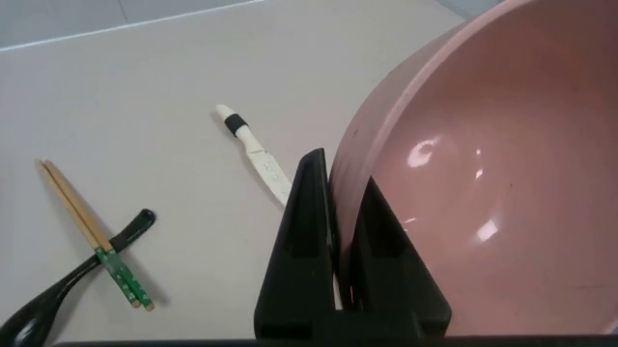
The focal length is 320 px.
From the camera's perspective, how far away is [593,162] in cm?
13.3

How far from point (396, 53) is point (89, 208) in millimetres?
566

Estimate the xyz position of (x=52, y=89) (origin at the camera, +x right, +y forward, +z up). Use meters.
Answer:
(-0.342, 0.427, 0.119)

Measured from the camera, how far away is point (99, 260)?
0.283m

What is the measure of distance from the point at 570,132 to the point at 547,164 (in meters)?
0.016

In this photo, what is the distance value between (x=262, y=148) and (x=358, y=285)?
33.4 cm

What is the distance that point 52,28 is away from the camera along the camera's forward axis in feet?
1.570

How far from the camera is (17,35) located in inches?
18.21

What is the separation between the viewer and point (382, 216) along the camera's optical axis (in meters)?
0.085

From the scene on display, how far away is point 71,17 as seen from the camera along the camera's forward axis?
0.483 m

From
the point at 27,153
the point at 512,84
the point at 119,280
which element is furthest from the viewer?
the point at 27,153

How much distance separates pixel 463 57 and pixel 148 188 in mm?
339

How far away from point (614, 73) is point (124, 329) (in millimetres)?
349

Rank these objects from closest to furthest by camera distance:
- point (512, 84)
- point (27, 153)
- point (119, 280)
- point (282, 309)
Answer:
point (282, 309) < point (512, 84) < point (119, 280) < point (27, 153)

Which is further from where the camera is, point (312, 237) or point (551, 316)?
point (551, 316)

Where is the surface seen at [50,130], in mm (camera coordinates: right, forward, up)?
(-311, 385, 57)

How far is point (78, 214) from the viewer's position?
0.311m

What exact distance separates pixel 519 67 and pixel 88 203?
1.254ft

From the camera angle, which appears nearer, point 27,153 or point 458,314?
point 458,314

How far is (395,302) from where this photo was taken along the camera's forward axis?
0.213ft

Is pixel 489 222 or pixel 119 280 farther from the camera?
pixel 119 280

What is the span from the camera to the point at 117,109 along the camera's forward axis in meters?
0.420

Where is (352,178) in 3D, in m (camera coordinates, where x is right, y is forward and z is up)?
(0.012, 0.082, 0.000)
